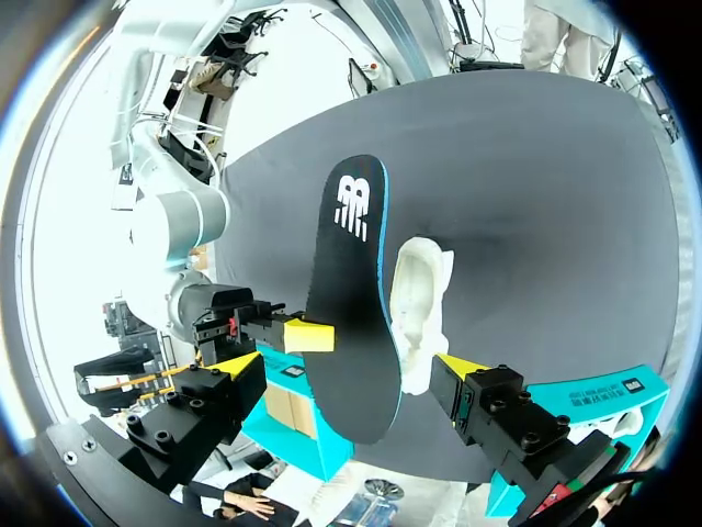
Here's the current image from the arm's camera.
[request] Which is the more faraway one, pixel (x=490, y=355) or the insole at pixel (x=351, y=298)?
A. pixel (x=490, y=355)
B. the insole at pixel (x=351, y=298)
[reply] A
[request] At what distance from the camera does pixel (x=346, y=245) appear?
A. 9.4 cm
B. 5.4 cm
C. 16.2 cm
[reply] C
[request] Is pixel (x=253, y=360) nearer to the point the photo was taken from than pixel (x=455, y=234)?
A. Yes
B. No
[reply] A
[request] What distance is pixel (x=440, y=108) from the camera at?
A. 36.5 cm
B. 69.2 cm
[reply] A
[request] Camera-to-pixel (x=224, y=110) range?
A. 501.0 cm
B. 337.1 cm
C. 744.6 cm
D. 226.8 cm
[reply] D
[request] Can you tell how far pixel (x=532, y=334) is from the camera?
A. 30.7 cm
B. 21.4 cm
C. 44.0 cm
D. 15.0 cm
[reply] A
